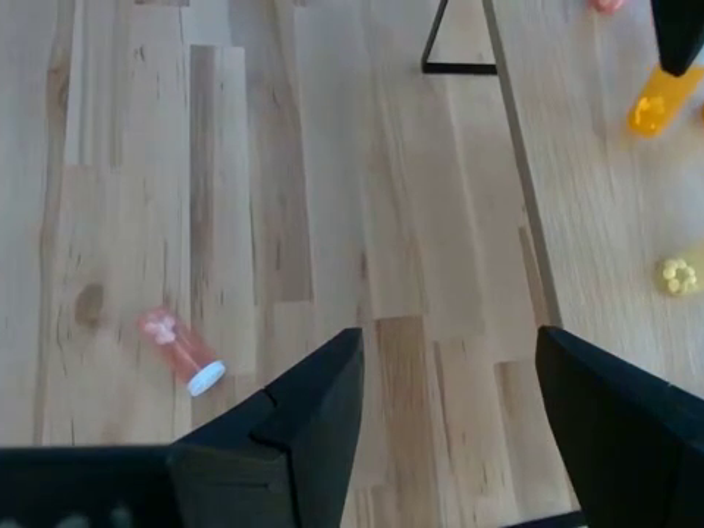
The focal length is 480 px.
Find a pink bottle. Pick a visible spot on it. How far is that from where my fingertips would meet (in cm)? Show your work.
Where the fingertips would meet: at (458, 345), depth: about 10.9 cm
Pink bottle: at (192, 361), depth: about 33.0 cm
Ahead = object depth - fingertip depth = 33.0 - 10.9 = 22.1 cm
Right of the fingertips: about -16.4 cm
Down from the fingertips: about 4.9 cm
Straight-line distance = sqrt(ahead^2 + right^2 + down^2) = sqrt(22.1^2 + (-16.4)^2 + 4.9^2) = 28.0 cm
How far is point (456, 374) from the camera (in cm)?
37.0
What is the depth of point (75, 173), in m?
0.349
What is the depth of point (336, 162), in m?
0.398
